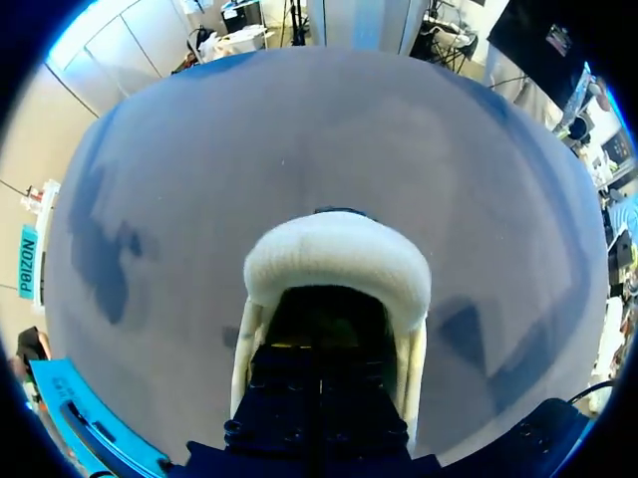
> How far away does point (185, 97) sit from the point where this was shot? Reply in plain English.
The camera is 215 millimeters from point (185, 97).
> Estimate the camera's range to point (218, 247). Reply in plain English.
Roughly 164 millimeters.
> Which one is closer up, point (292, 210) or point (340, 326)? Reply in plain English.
Pretty sure it's point (340, 326).
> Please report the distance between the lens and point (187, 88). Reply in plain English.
222 millimeters from the camera.
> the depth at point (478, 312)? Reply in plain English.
Maybe 140 millimeters.
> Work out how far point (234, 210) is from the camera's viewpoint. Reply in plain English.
It's 170 millimeters away.
